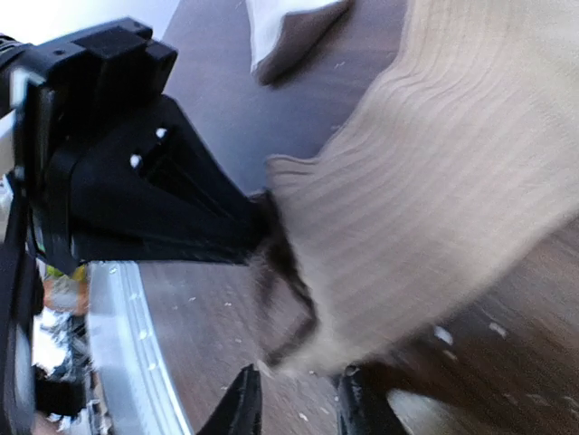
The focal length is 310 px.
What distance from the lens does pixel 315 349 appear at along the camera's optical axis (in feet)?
0.357

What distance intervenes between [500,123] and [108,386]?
2.127 feet

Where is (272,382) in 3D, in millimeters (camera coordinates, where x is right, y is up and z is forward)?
(-10, -75, 124)

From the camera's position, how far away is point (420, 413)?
7.4 centimetres

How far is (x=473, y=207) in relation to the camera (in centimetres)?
7.4

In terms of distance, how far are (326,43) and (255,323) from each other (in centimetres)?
13.8

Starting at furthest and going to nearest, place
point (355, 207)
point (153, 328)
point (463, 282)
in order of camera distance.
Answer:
point (153, 328) → point (355, 207) → point (463, 282)

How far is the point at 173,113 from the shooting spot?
11.9 centimetres

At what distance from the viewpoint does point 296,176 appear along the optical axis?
0.129m

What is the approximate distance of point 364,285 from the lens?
0.320 feet

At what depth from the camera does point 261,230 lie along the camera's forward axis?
128 mm

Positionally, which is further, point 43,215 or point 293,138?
point 293,138

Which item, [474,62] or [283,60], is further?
[283,60]

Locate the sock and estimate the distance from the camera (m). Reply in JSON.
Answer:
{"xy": [434, 181], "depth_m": 0.084}

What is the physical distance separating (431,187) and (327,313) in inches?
2.22

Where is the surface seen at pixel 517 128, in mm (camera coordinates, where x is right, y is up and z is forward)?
(60, 24, 66)

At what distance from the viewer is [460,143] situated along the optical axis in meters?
0.079

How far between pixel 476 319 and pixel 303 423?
8.2cm
